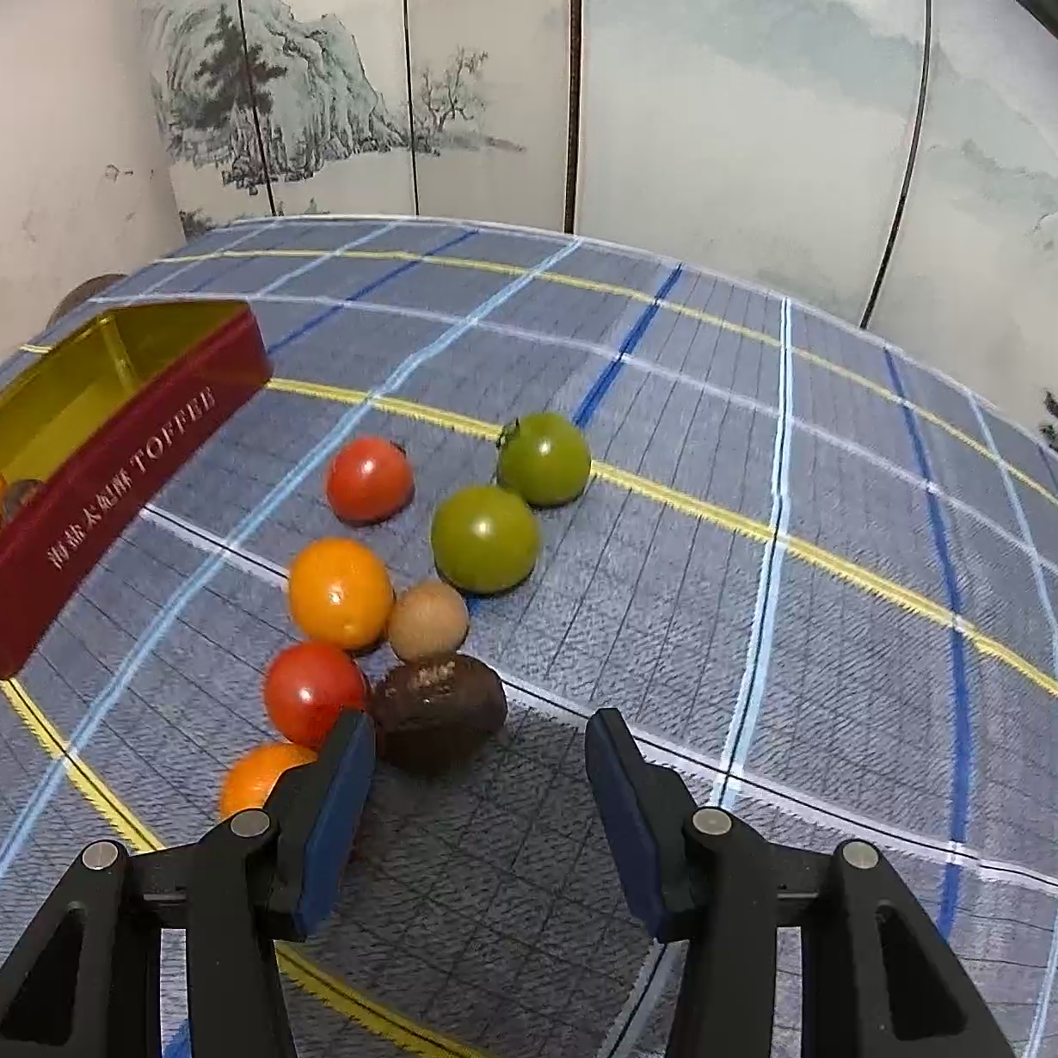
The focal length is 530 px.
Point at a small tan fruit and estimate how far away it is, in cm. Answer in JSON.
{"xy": [428, 620], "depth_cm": 15.9}
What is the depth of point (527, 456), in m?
0.193
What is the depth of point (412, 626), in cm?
15.9
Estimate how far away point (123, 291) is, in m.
0.458
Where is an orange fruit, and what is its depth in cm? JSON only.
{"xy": [341, 592], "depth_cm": 15.2}
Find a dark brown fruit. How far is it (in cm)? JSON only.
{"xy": [437, 710], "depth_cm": 13.4}
